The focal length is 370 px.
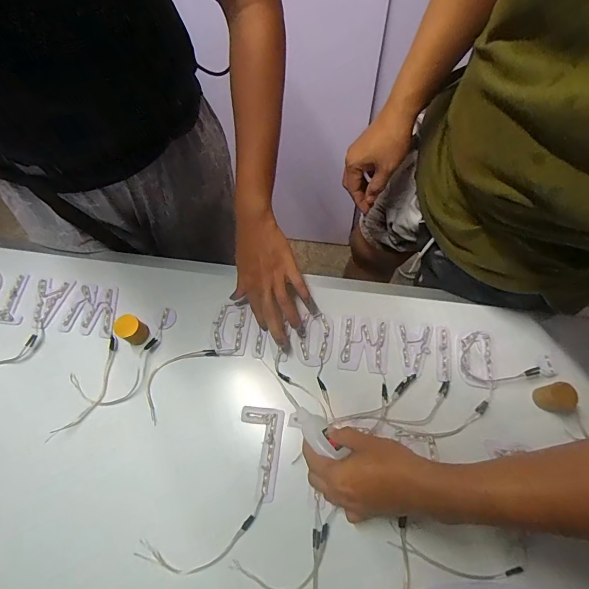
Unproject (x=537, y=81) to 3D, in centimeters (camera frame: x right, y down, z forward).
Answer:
(18.7, -16.4, 28.3)

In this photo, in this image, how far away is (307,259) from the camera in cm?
143.7

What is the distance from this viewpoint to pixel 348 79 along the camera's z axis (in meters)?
1.134

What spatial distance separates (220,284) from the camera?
568mm

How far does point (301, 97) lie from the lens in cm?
114.9

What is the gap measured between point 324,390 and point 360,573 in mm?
210

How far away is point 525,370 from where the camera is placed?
49.5cm

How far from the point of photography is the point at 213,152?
0.584m

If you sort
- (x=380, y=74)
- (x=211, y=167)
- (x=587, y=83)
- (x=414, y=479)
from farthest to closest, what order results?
(x=380, y=74), (x=211, y=167), (x=414, y=479), (x=587, y=83)

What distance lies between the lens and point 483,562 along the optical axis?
430 millimetres

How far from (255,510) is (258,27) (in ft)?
1.840

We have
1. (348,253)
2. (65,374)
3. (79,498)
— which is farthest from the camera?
(348,253)

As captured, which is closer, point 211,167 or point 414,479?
point 414,479

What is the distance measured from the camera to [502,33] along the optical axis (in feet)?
1.017

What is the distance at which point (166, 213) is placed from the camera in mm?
591

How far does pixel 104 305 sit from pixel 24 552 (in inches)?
12.39

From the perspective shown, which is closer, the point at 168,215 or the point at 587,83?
the point at 587,83

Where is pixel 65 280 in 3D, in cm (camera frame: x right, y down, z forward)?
(-35.8, -2.2, 57.3)

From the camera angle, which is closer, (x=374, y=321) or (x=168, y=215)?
(x=374, y=321)

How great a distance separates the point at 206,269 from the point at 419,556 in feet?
1.570

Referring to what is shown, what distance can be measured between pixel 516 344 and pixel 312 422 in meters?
0.310

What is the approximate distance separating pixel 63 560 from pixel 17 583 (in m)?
0.046

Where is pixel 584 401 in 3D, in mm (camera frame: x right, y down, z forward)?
(386, 143, 488)
